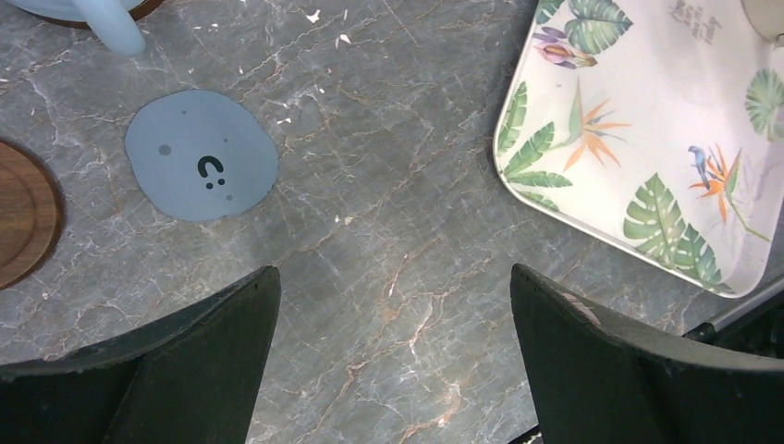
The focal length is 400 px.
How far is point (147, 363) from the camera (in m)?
0.070
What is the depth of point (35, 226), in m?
0.223
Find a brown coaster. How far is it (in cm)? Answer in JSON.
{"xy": [23, 225], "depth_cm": 22.1}
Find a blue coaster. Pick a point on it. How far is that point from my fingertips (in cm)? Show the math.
Where the fingertips would meet: at (392, 273), depth ≈ 14.9 cm
Blue coaster: at (202, 154), depth ≈ 25.2 cm
Ahead = object depth - fingertip depth = 25.2 - 14.9 = 10.3 cm
Right of the fingertips ≈ -12.2 cm
Down from the fingertips ≈ -6.2 cm
Total distance = sqrt(ahead^2 + right^2 + down^2) = sqrt(10.3^2 + (-12.2)^2 + (-6.2)^2) = 17.1 cm
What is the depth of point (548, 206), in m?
0.323
